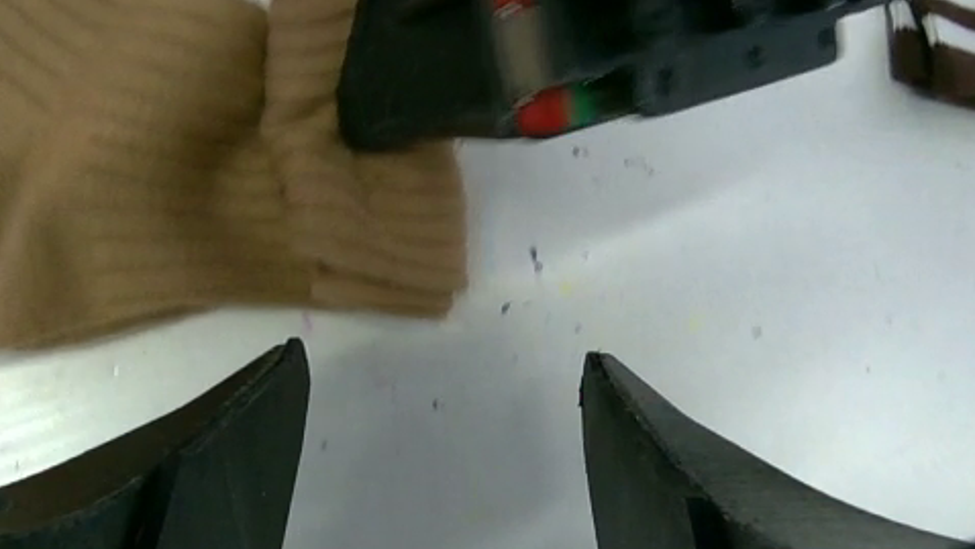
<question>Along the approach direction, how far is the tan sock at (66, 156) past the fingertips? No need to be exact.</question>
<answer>4 centimeters</answer>
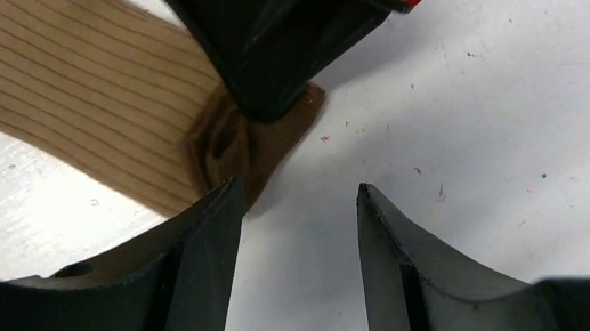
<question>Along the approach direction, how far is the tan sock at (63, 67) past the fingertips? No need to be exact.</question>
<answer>6 centimeters</answer>
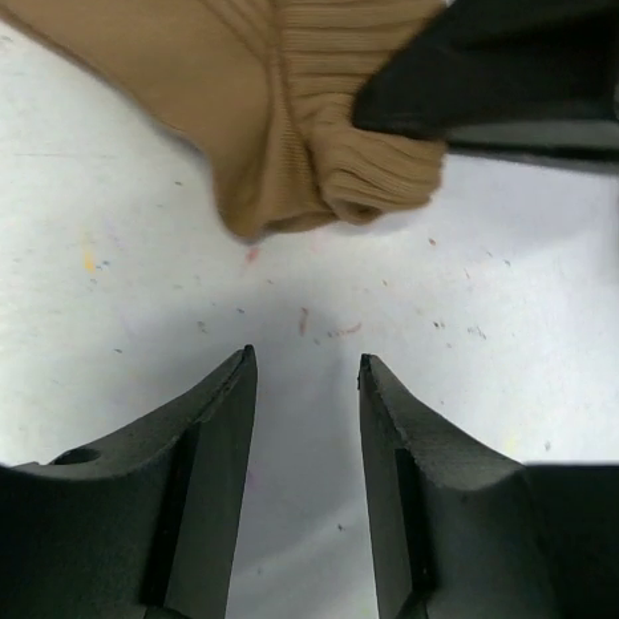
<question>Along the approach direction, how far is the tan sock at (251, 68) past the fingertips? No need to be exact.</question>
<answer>8 centimeters</answer>
